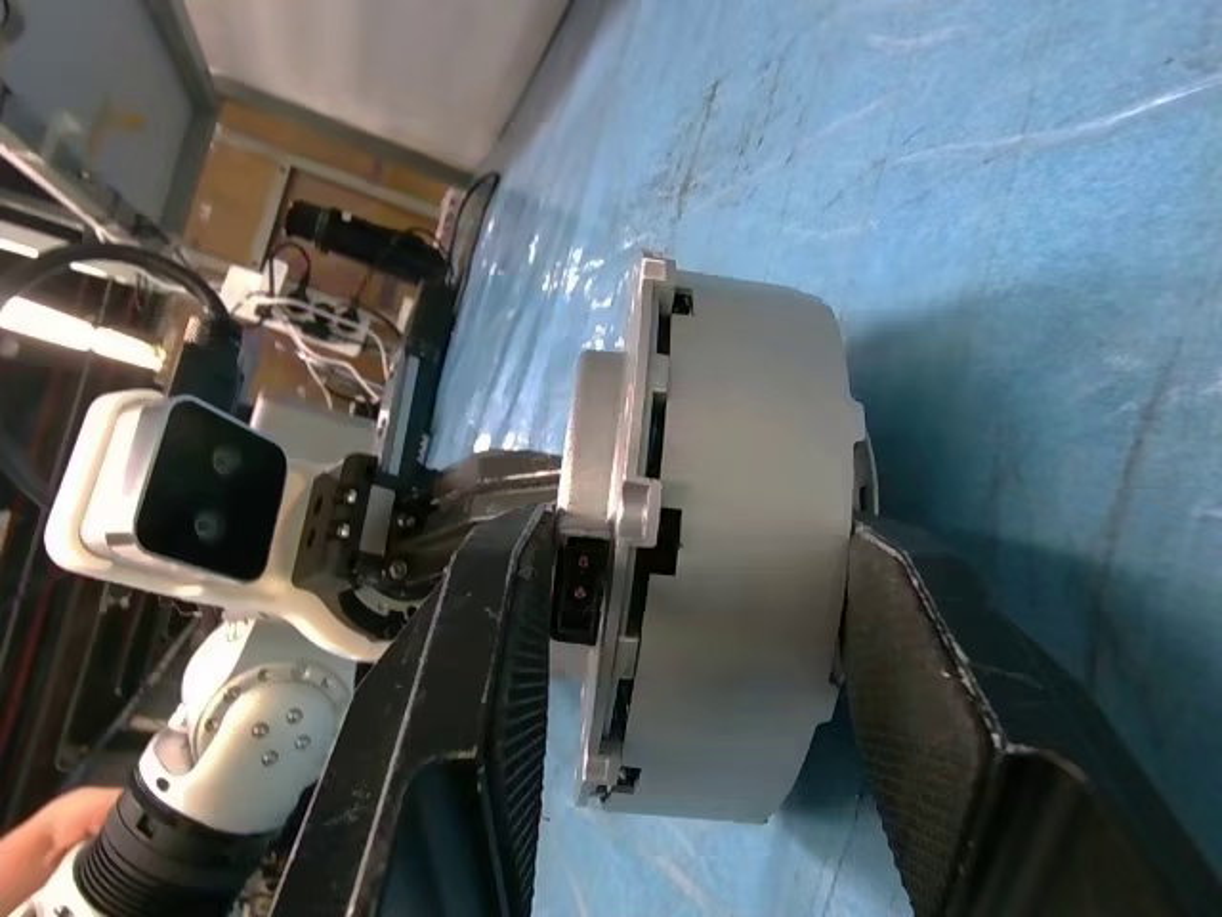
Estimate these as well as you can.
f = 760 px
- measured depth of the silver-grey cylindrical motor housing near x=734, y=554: 3.9 in
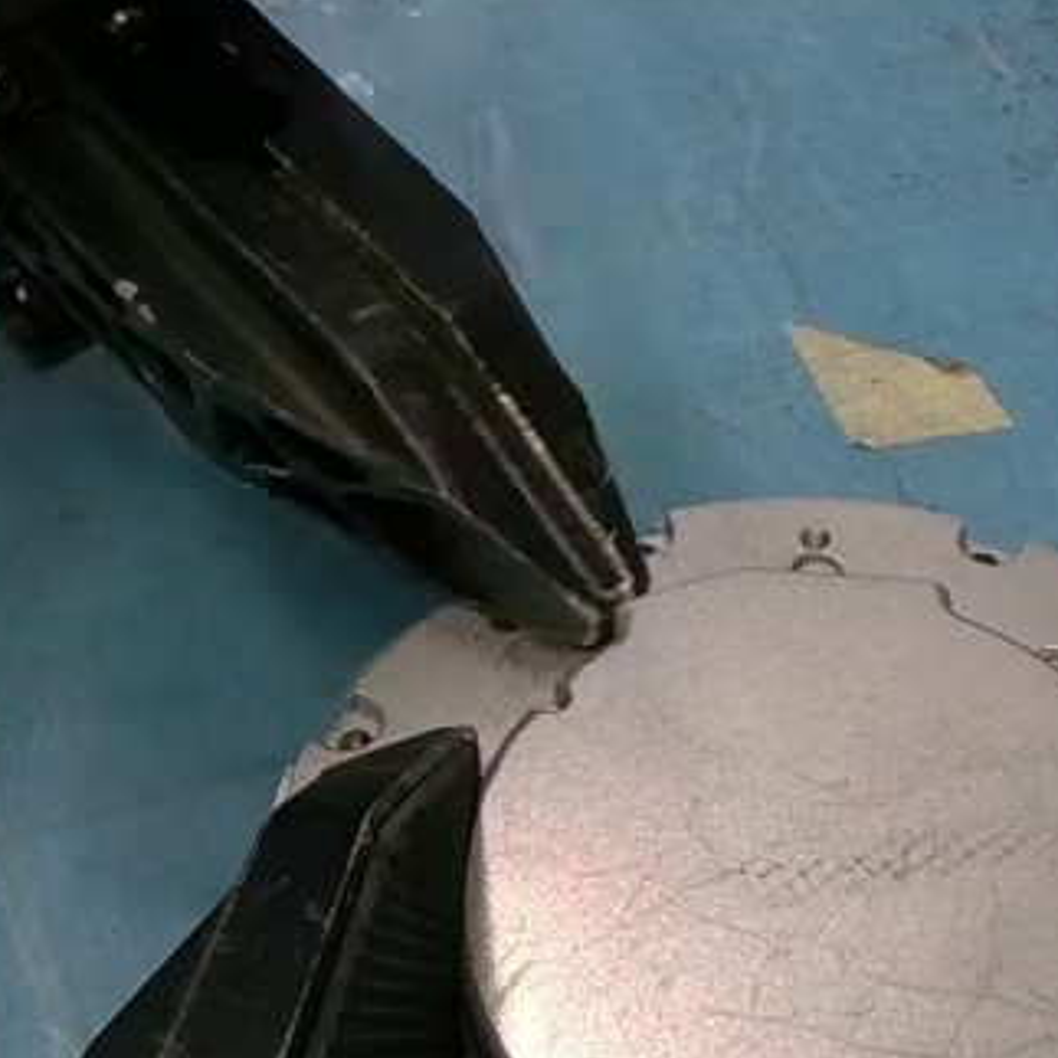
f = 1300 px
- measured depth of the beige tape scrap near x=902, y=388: 7.7 in
